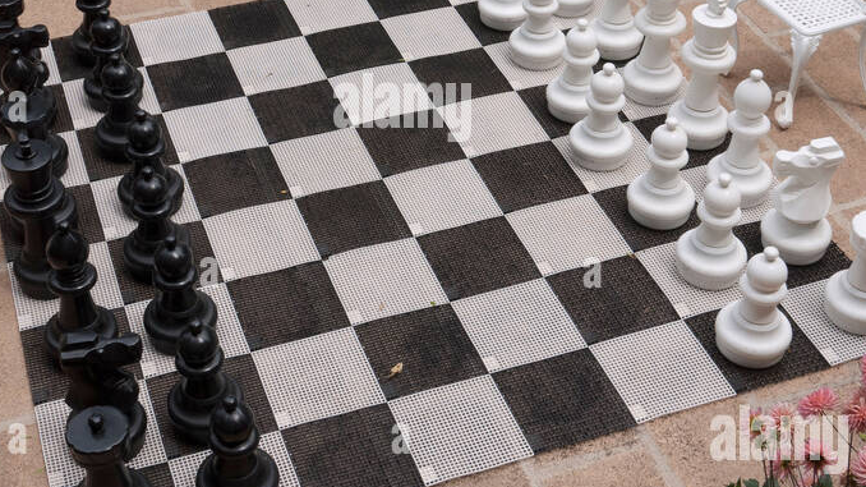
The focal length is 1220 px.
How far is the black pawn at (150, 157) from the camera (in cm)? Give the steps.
Edges: (133, 120), (133, 206)
True size ~ 28.4 cm
Size in the image = 206 - 120 = 86 px
Depth = focal length * true size / size in the image = 1220 * 28.4 / 86 = 402.9 cm
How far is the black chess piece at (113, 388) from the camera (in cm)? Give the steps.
Edges: (118, 336), (126, 460)
True size ~ 33.6 cm
Size in the image = sqrt((126 - 118)**2 + (460 - 336)**2) = 124 px
Depth = focal length * true size / size in the image = 1220 * 33.6 / 124 = 330.6 cm
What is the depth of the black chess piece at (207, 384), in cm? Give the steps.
Edges: (213, 328), (194, 445)
True size ~ 34.4 cm
Size in the image = sqrt((213 - 194)**2 + (445 - 328)**2) = 119 px
Depth = focal length * true size / size in the image = 1220 * 34.4 / 119 = 352.7 cm
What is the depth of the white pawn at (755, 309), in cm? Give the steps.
Edges: (752, 256), (762, 369)
True size ~ 35.2 cm
Size in the image = sqrt((762 - 752)**2 + (369 - 256)**2) = 113 px
Depth = focal length * true size / size in the image = 1220 * 35.2 / 113 = 380.0 cm
